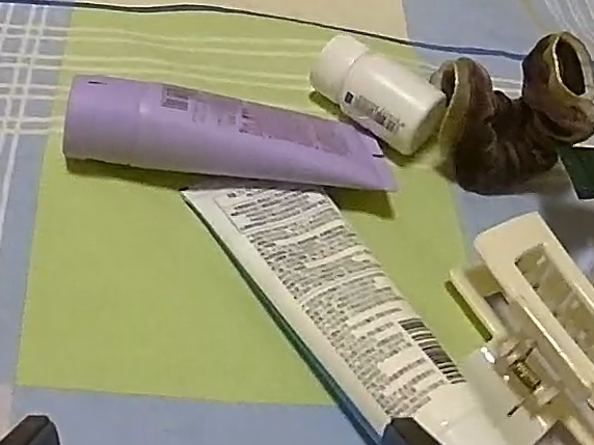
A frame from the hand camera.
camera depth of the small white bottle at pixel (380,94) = 27.1 cm.
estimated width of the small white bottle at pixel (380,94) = 2.7 cm.
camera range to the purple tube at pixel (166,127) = 24.4 cm.
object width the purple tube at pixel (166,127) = 2.6 cm.
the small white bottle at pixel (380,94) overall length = 5.1 cm.
